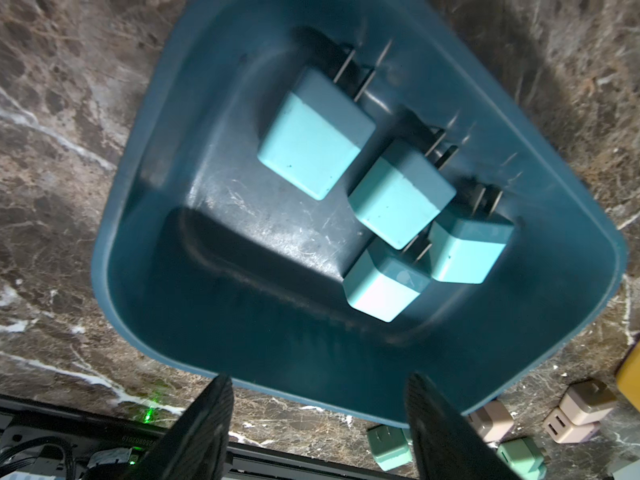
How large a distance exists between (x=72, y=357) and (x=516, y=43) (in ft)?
1.122

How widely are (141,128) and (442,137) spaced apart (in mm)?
135

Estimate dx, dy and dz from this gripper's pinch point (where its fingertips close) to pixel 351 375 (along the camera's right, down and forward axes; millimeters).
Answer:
(22, 39, 92)

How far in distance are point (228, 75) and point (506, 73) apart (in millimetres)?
148

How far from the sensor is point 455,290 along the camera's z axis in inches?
8.63

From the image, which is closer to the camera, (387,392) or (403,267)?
(403,267)

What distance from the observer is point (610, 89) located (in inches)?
6.35

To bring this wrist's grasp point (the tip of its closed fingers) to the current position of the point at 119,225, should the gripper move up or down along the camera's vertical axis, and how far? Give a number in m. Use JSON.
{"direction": "up", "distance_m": 0.053}

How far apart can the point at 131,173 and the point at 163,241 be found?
0.225 ft

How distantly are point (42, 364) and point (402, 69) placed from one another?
29.5cm

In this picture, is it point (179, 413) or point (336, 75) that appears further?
point (179, 413)

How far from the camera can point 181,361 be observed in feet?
0.414

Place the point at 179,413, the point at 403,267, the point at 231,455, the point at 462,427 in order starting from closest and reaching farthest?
the point at 462,427 < the point at 403,267 < the point at 179,413 < the point at 231,455

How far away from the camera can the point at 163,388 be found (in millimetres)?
229

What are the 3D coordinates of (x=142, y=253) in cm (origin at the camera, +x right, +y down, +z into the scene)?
(-8.3, 0.6, 12.5)

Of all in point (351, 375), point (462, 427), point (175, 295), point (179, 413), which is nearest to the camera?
point (462, 427)

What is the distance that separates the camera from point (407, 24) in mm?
79

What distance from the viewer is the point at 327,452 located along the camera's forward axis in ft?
1.081

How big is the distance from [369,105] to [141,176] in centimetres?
11.3

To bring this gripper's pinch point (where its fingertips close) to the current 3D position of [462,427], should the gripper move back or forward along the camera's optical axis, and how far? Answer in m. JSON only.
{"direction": "back", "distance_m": 0.026}

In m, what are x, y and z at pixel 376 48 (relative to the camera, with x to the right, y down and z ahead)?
(0.023, -0.073, 0.108)

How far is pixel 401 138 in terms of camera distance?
0.155 meters

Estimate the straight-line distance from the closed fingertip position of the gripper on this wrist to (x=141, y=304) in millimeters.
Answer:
86

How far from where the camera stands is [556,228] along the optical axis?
0.161 metres

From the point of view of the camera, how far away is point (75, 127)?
5.06 inches

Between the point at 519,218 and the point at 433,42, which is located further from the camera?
the point at 519,218

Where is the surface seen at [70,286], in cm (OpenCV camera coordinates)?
(-15.9, 2.7, 16.9)
